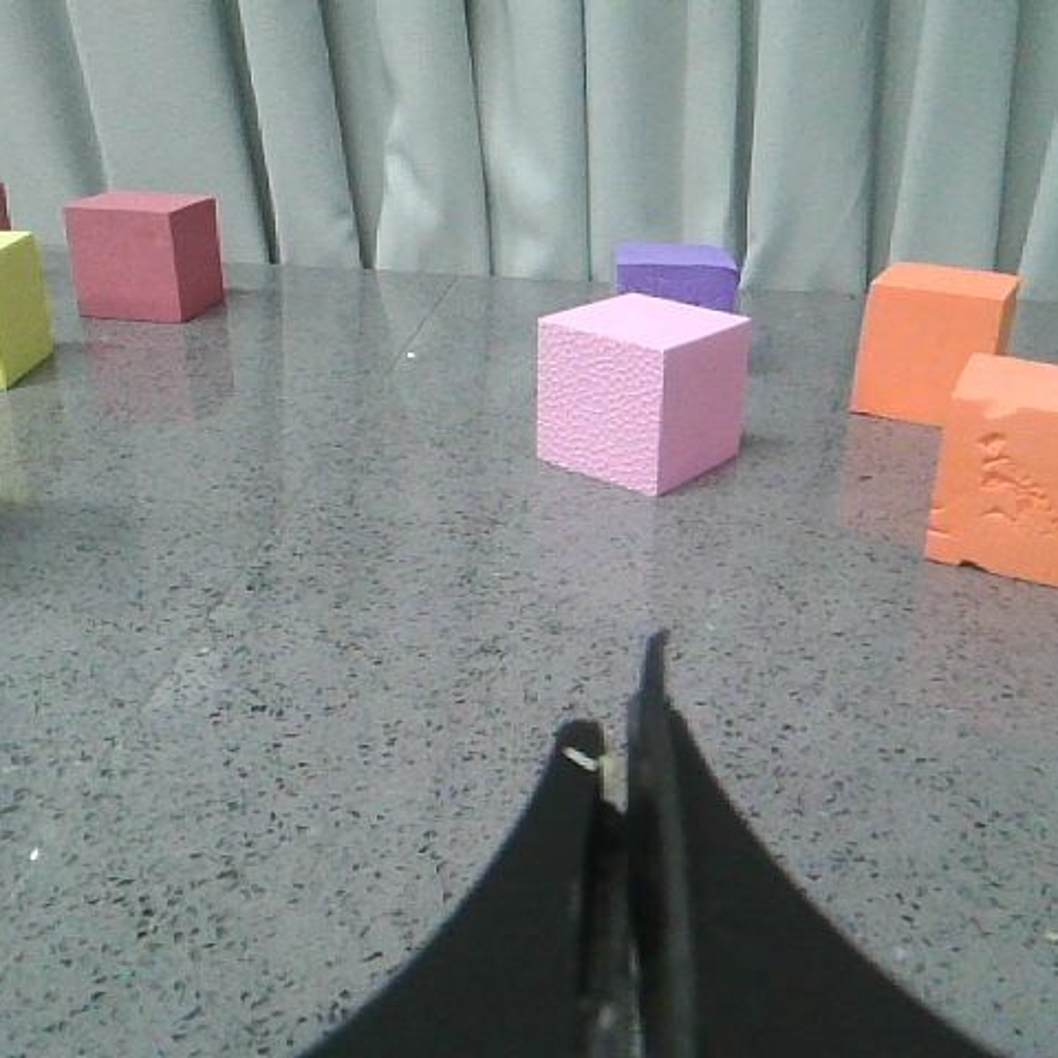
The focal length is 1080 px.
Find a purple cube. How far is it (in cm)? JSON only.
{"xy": [691, 274], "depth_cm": 53.4}
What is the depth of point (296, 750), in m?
0.266
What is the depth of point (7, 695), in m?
0.283
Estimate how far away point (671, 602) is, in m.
0.341
